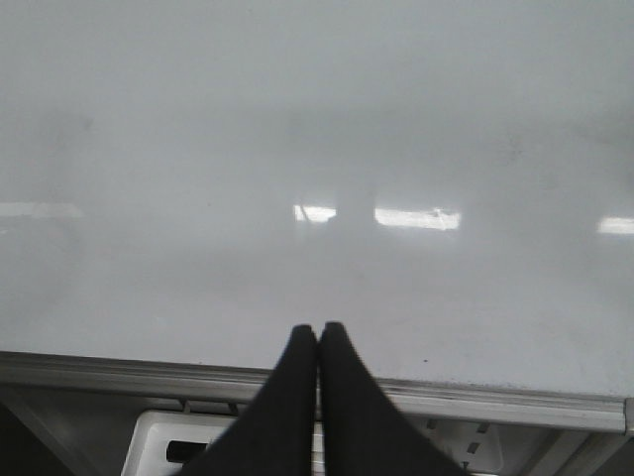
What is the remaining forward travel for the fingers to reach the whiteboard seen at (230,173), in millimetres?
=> 157
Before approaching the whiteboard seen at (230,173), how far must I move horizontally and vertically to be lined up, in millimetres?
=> left: 47, then up: 7
